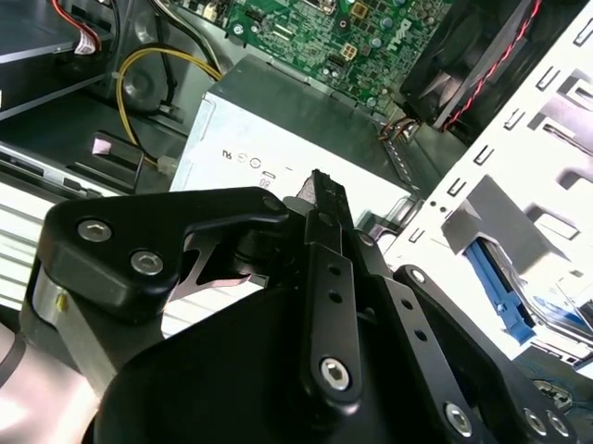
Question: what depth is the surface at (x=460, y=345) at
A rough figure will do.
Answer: about 10cm

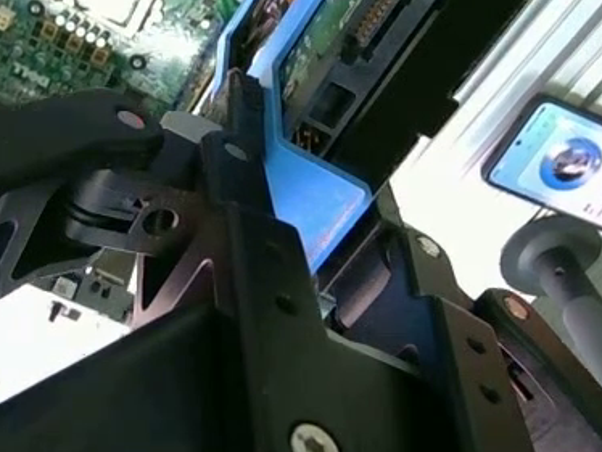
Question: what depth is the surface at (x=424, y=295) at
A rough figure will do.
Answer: about 11cm

